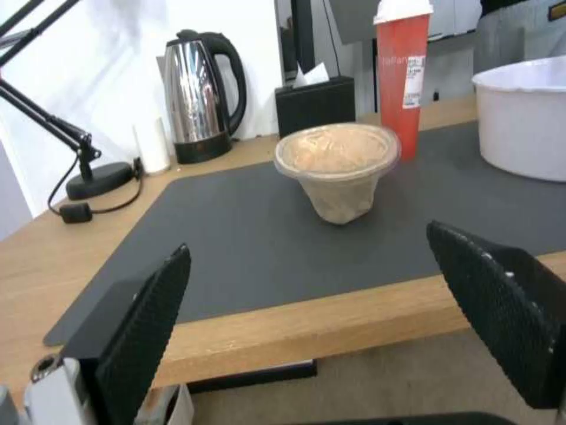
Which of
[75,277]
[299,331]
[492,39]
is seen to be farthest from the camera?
[492,39]

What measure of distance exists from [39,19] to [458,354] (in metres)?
1.657

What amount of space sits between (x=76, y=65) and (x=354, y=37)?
1.598m

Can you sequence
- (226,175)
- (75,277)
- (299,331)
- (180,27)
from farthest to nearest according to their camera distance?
(180,27) > (226,175) > (75,277) > (299,331)

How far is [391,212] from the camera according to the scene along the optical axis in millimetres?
373

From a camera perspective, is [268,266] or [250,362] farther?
[268,266]

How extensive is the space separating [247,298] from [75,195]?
1.873 ft

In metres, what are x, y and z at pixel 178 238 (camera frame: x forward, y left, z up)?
(0.410, 0.147, -0.023)

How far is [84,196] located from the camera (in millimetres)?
645

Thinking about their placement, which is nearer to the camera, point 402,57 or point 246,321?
point 246,321

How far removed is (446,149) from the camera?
522 mm

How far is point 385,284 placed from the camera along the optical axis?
0.269 meters

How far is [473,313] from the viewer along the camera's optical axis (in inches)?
3.81

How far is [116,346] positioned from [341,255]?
26.5 centimetres

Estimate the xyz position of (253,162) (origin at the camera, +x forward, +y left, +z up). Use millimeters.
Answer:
(653, 66, 90)

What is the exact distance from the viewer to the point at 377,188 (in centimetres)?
43.6

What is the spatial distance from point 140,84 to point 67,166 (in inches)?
11.98

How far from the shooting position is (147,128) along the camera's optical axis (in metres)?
0.671

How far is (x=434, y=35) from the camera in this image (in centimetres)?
244.1

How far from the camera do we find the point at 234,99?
2.730ft

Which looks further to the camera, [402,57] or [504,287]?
[402,57]

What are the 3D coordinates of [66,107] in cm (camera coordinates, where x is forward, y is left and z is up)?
(82.1, 61.5, 23.1)

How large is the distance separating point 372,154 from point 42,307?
0.430 m
